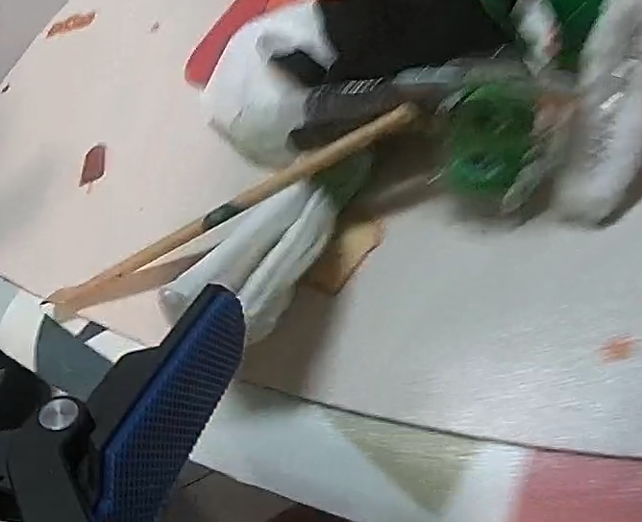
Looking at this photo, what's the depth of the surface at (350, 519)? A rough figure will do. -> 23cm.
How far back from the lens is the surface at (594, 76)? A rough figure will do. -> 23cm.
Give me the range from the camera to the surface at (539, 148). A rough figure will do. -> 25cm.
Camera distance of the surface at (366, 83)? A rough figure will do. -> 28cm.
